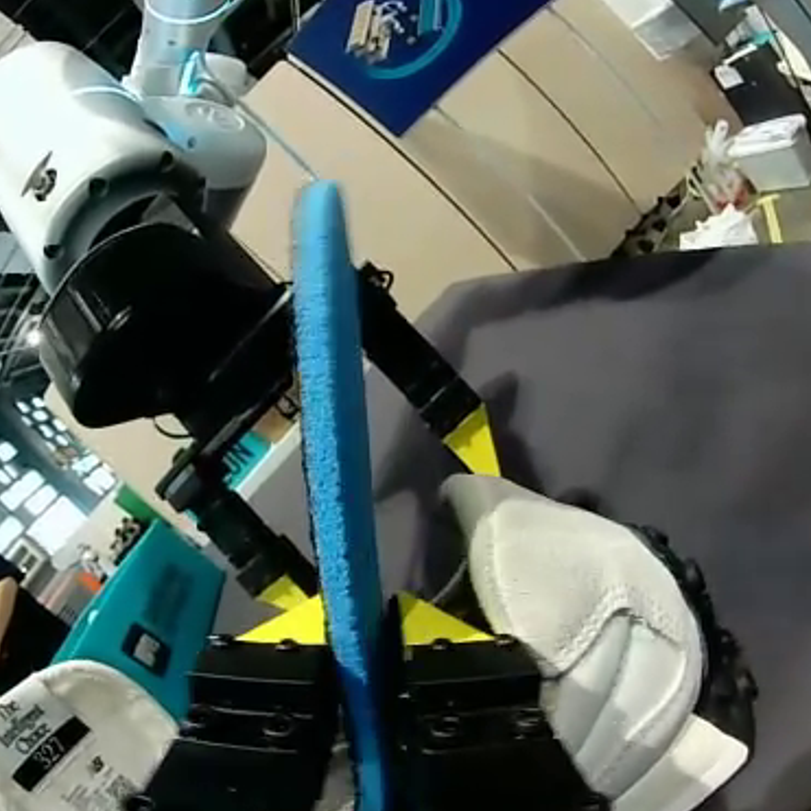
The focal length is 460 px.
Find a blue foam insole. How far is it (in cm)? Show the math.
Pixel: (324, 280)
Opposite edges: (310, 521), (371, 519)
Span in the image = sqrt((371 - 310)^2 + (521 - 519)^2) = 61 px
True span ≈ 1.2 cm
Depth = focal length * true span / span in the image = 460 * 1.2 / 61 = 9.0 cm
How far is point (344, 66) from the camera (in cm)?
145.0
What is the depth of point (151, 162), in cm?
16.3
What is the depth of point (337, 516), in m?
0.084
